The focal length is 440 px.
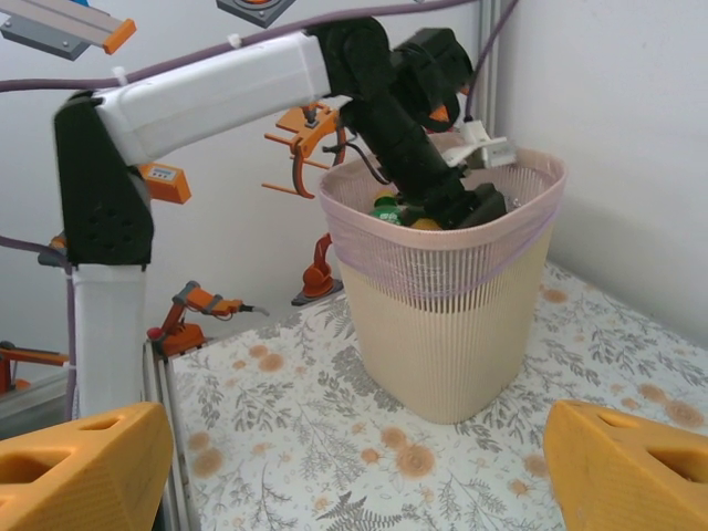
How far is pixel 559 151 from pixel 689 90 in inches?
9.34

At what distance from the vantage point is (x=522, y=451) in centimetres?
52.3

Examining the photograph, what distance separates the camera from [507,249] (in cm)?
42.6

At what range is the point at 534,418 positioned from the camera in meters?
0.56

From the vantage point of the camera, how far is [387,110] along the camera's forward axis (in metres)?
0.41

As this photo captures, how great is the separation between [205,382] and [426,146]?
1.648 feet

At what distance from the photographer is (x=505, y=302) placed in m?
0.47

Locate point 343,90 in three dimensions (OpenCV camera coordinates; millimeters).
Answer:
(-10, -151, 377)

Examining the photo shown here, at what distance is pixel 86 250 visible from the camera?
33.9 centimetres

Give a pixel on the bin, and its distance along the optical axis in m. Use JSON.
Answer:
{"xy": [455, 310], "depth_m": 0.449}

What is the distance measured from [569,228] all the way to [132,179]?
77.6 centimetres

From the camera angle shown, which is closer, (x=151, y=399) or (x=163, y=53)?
(x=163, y=53)

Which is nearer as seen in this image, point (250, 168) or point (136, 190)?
point (136, 190)

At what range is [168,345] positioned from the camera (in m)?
0.81

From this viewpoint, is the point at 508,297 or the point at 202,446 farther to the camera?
the point at 202,446

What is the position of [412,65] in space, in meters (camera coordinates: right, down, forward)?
(0.052, -0.183, 0.399)

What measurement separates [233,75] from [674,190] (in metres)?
0.65

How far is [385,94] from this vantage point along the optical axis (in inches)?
15.78
